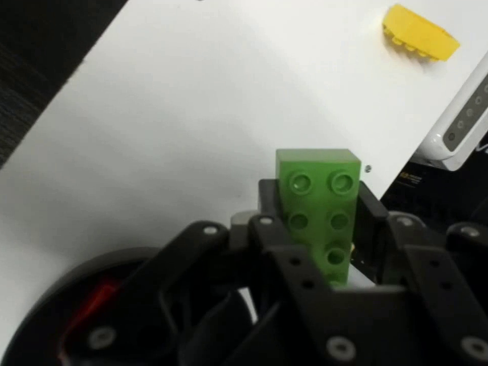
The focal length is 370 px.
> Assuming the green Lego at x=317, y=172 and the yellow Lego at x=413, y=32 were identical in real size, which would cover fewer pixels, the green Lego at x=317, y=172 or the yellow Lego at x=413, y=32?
the yellow Lego
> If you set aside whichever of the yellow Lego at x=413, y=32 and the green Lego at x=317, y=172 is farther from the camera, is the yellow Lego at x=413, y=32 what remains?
no
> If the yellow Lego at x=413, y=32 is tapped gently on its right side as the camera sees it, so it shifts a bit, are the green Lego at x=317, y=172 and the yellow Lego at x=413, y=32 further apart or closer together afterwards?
closer together
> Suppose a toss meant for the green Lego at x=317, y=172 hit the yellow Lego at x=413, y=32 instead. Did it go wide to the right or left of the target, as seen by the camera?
right
